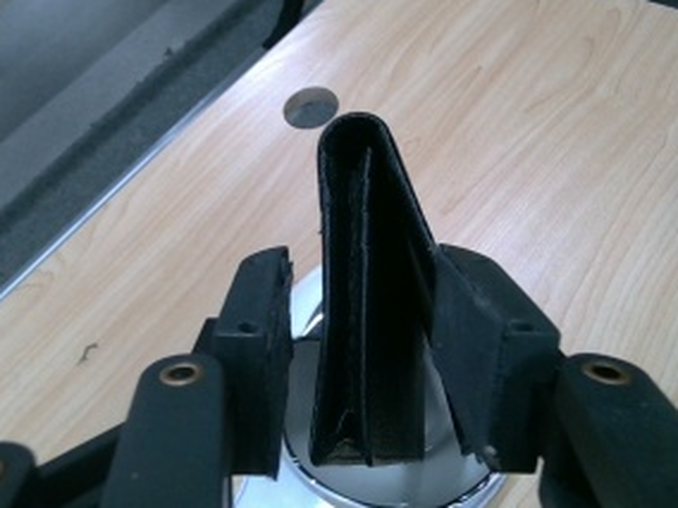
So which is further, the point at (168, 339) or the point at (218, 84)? The point at (218, 84).
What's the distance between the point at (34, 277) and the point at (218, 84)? 99.3 cm.
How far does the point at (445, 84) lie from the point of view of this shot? 44.3 cm.
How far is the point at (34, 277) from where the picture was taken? 40.8 cm.
